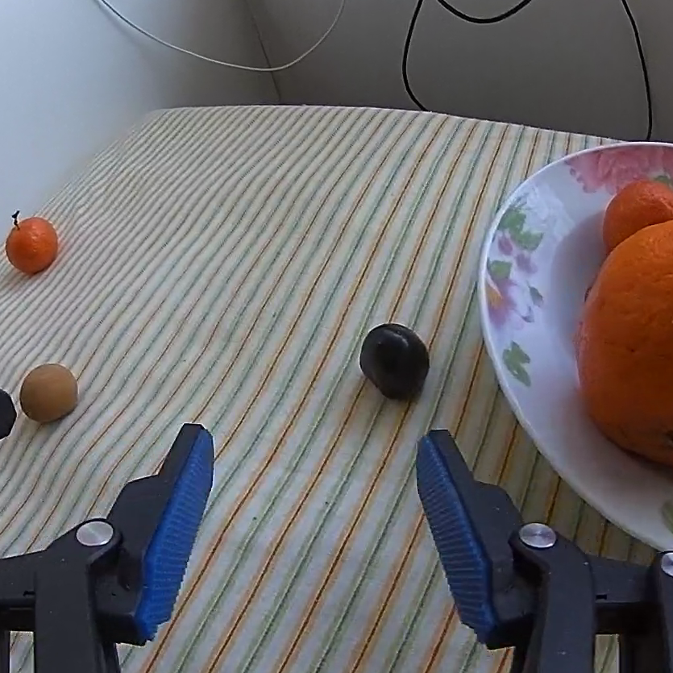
For the tiny orange fruit at 644,202 to be deleted by the crop, which half of the frame should be trimmed off, left or right? Right
Does nudging the brown fruit at 48,391 on its right side, as the camera sees it, move it farther or closer, relative to the dark round fruit at 393,355? Farther
Cutting the print down the middle and keeping only the left piece, would you still have most of the flowered plate at 541,227? No
